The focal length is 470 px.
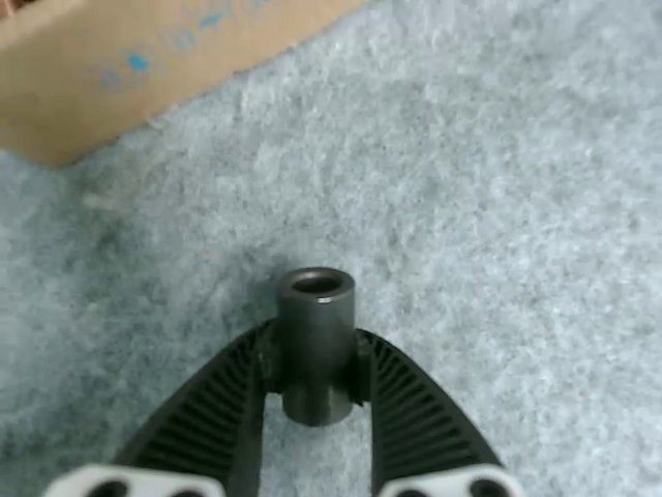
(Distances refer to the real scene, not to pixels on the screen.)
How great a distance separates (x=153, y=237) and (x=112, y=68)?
5.1cm

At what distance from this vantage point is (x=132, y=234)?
15.1cm

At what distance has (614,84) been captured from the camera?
0.14 meters

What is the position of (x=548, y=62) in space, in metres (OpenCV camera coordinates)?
(0.063, -0.057, 0.143)

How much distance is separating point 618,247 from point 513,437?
62 millimetres

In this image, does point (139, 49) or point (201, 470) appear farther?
point (139, 49)

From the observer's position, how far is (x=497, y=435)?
0.13 metres

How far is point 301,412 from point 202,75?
10.4 cm

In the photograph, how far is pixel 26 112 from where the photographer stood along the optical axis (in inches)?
4.85

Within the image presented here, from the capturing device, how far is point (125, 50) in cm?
12.0

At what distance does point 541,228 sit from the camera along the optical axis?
0.451 feet

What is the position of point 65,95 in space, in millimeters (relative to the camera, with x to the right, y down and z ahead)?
(-74, -41, 124)

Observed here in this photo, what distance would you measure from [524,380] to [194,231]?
0.358 feet

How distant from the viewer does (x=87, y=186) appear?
0.510 feet

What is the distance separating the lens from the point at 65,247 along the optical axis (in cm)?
15.3

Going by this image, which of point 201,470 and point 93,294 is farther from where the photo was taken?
point 93,294
